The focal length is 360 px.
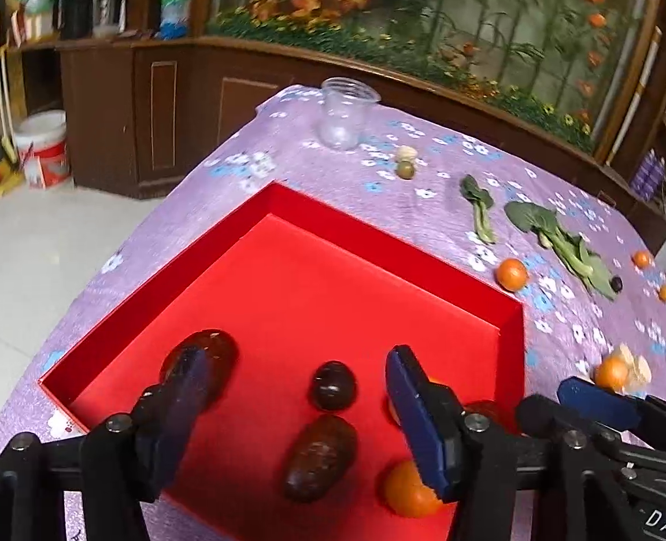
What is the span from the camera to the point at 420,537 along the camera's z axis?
147 mm

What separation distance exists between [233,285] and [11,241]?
1536 millimetres

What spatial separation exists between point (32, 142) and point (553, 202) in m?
1.924

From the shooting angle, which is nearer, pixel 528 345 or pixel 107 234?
pixel 528 345

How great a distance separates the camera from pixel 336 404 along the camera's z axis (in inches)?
7.15

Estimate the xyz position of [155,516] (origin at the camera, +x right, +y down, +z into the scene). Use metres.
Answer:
(-0.081, 0.120, 0.125)

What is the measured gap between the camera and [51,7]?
31.95 inches

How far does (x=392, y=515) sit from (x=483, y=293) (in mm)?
183

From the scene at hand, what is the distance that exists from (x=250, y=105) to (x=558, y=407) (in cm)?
140.5

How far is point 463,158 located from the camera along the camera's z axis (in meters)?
0.570

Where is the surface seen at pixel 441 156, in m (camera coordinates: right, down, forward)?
(0.182, -0.185, 0.547)

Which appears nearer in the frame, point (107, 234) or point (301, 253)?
point (301, 253)

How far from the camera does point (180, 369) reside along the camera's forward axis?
9.6 centimetres

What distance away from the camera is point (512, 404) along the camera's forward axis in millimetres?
201

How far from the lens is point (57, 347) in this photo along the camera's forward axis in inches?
6.72

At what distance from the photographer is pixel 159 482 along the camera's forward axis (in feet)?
0.206

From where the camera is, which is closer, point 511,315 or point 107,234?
point 511,315

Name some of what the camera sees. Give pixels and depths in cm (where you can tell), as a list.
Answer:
- wooden cabinet (161,112): 122.8 cm
- clear plastic cup (346,115)
- red box (357,238): 28.8 cm
